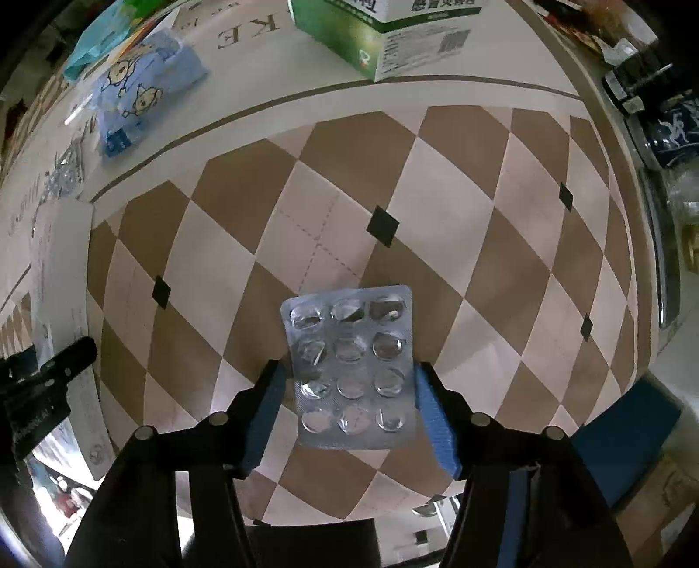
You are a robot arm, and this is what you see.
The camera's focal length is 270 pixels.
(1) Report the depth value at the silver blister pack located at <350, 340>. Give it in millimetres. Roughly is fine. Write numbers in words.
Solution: one hundred thirty millimetres
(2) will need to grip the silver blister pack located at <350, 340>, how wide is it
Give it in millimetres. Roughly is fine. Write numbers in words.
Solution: sixty millimetres
